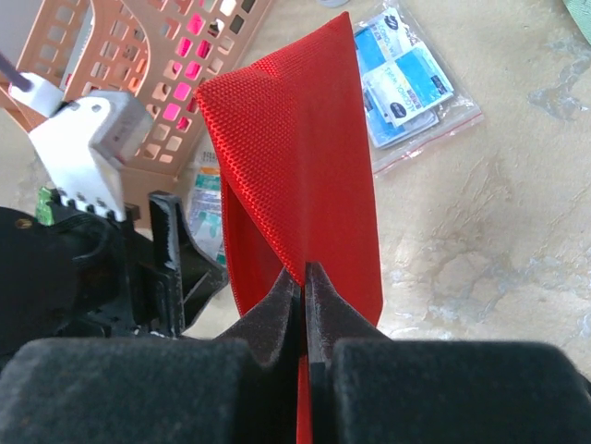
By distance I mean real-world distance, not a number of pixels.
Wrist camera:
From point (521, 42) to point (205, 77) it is 26 cm.
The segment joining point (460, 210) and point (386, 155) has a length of 7 cm.
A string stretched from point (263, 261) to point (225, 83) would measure 6 cm.
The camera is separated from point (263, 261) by 13 cm.
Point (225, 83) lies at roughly 11 cm from the camera.
